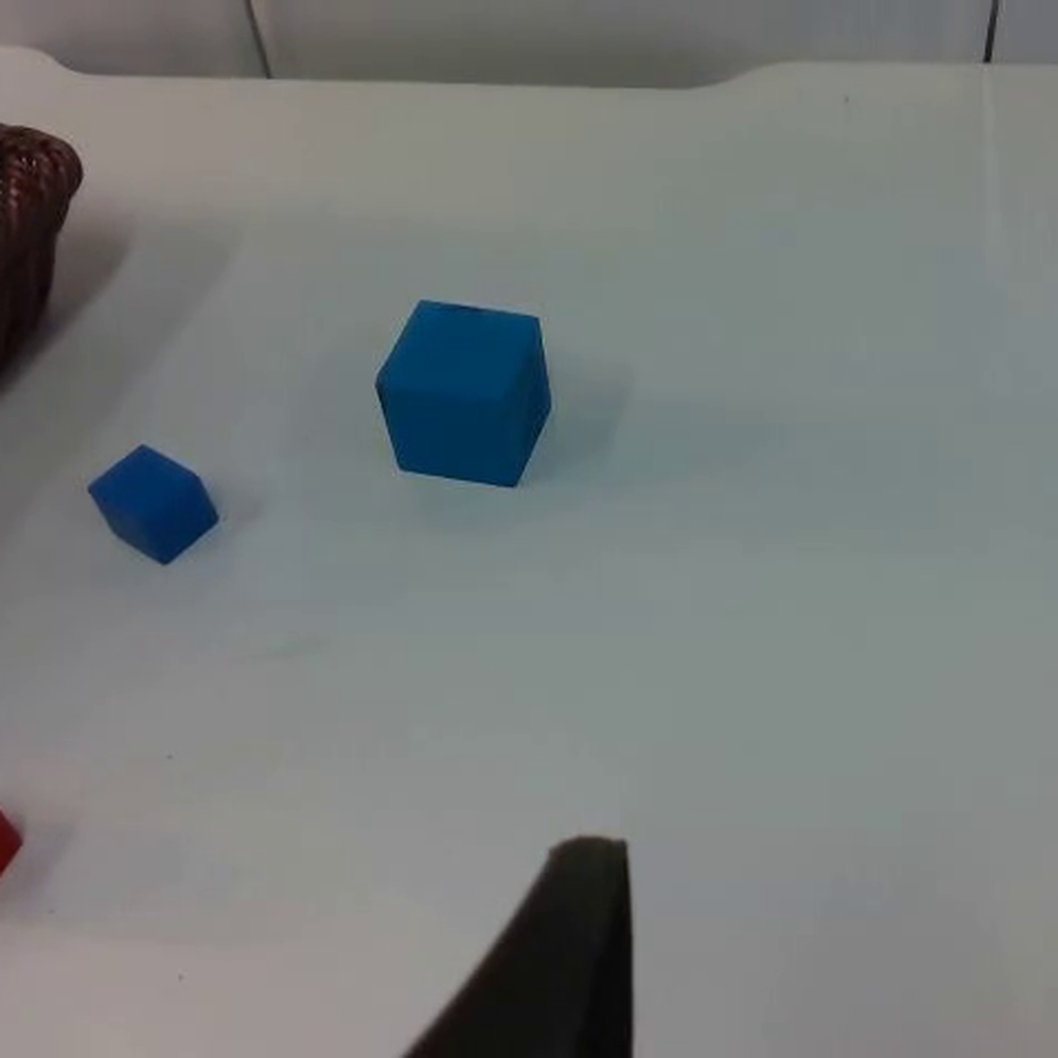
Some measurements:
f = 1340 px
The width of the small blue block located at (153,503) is 4 centimetres.
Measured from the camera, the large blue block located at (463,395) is 50 centimetres away.
